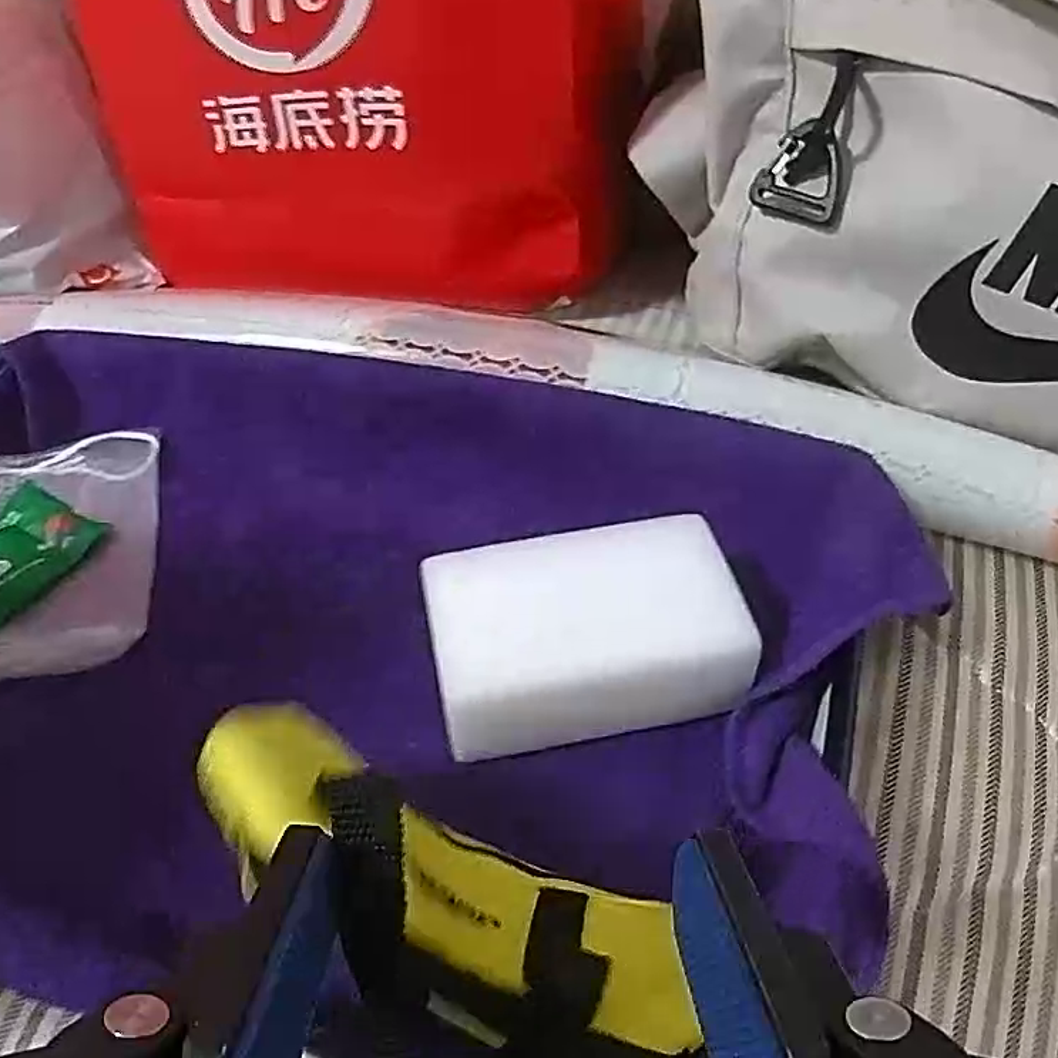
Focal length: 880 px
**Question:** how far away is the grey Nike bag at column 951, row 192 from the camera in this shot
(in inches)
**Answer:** Approximately 9 inches.

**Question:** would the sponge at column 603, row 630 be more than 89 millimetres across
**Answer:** No.

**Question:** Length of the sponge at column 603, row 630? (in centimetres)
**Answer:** Approximately 8 centimetres.

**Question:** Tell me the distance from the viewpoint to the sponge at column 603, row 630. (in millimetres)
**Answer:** Approximately 217 millimetres.

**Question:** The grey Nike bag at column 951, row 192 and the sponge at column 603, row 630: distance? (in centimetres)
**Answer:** Approximately 18 centimetres.

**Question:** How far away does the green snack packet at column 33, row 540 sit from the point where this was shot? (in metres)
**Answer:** Approximately 0.28 metres.

